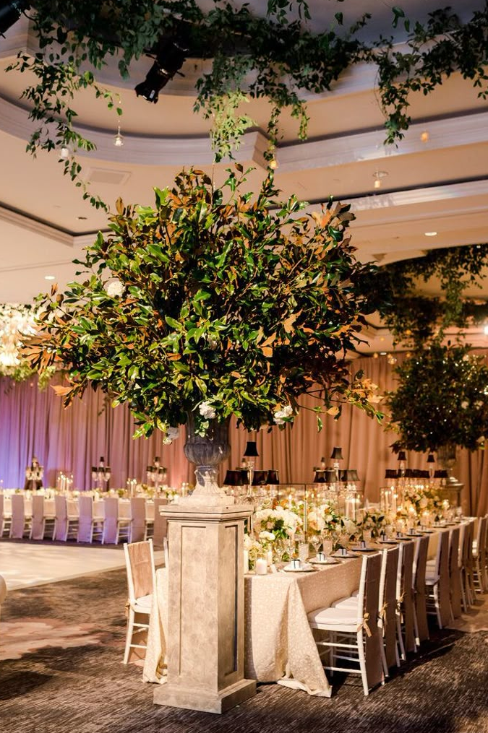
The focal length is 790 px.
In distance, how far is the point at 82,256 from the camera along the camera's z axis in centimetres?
920

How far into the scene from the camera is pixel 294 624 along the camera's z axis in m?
4.89

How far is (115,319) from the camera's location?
4.16 metres

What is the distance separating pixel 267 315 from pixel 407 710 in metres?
2.36

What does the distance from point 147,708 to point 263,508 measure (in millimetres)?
2279

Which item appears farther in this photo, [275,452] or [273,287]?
[275,452]

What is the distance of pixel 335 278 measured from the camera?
4.19 metres

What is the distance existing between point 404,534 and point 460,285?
135 inches

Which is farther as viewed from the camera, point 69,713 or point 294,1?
point 294,1

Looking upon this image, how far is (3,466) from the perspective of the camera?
826 inches

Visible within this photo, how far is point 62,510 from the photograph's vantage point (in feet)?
44.2

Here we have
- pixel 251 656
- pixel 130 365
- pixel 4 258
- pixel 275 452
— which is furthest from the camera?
pixel 275 452

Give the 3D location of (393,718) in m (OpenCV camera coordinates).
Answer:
(0.82, 1.92, 4.29)

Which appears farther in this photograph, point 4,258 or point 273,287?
point 4,258

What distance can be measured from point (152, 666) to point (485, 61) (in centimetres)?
455

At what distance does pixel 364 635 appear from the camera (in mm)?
5240

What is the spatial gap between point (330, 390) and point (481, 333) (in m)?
11.8

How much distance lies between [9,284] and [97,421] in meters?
9.48

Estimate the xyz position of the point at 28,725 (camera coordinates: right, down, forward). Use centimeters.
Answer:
(-113, 189, 414)

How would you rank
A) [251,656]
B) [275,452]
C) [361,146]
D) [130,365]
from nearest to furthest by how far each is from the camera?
[130,365] < [251,656] < [361,146] < [275,452]

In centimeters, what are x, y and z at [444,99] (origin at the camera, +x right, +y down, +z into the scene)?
(152, -203, 601)

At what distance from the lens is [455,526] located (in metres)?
8.48

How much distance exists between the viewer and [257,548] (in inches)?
214
